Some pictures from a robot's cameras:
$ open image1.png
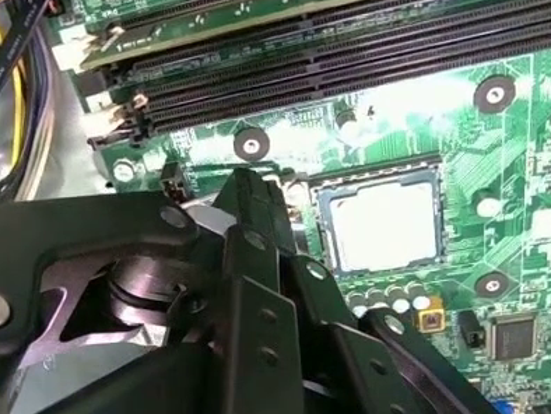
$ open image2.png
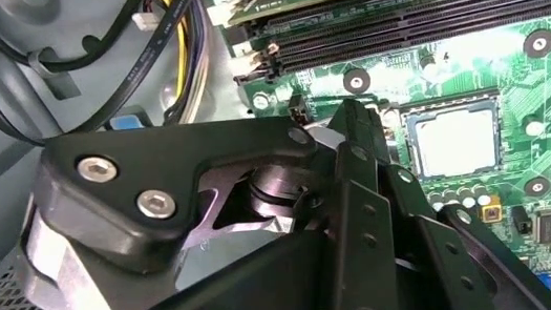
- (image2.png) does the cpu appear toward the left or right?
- Right
